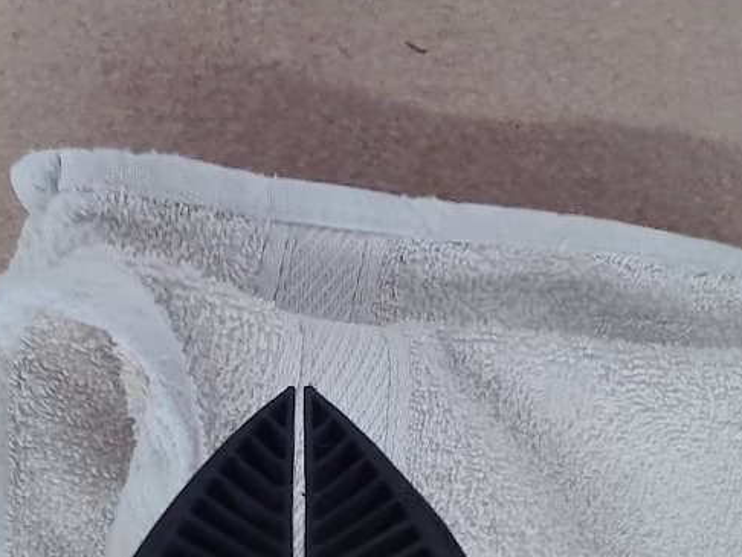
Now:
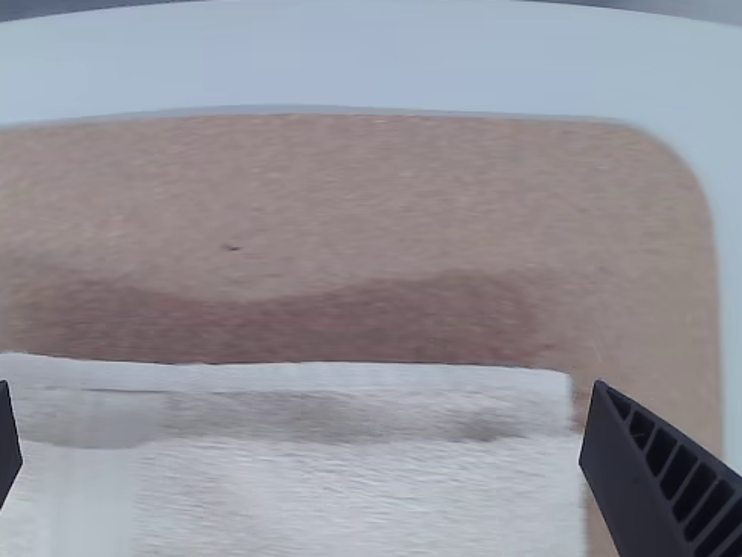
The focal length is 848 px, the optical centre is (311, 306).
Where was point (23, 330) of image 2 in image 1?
[114, 124]
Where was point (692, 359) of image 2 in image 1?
out of view
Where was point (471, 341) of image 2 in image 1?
[686, 210]
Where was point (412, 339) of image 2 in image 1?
[628, 197]
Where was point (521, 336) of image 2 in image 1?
[734, 214]
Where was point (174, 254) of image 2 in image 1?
[342, 44]
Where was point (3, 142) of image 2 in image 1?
out of view
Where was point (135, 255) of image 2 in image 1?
[286, 39]
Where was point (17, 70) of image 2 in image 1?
out of view
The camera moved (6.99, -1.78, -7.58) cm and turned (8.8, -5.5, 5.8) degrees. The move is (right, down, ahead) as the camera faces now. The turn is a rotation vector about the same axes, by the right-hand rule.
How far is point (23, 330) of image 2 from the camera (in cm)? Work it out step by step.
Same point in image 1: (114, 124)
Lens distortion: too large to triangulate
Estimated depth ≈ 28.3 cm
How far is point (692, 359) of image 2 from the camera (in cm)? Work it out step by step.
Same point in image 1: out of view, so can't triangulate
Estimated depth ≈ 27.8 cm
